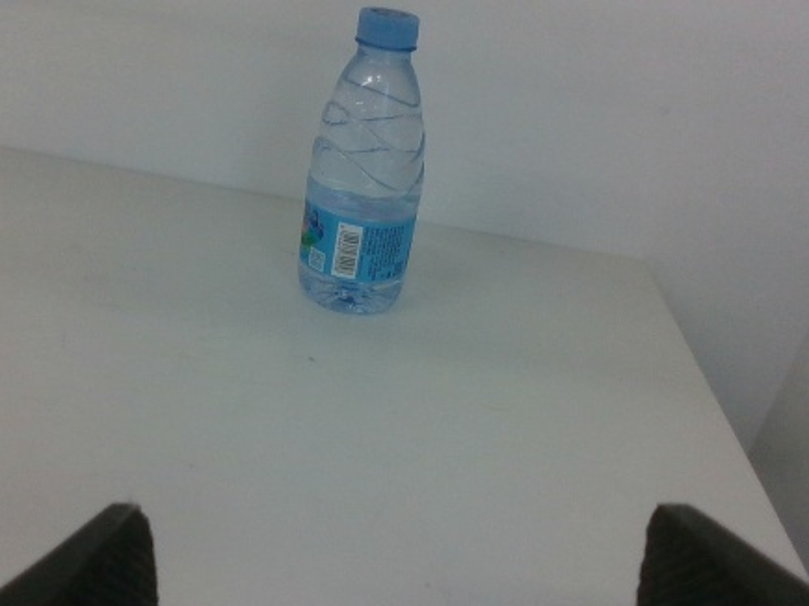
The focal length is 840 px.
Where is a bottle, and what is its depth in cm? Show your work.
Location: (365, 179)
Opposite edges: (312, 151), (422, 170)
Apparent size = √((422 - 312)² + (170 - 151)²) = 112 px
Real size ≈ 6.1 cm
Depth = focal length · real size / apparent size = 840 · 6.1 / 112 = 45.8 cm
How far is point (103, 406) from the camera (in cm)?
38.8
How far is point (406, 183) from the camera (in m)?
0.462
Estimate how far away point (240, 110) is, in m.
0.610
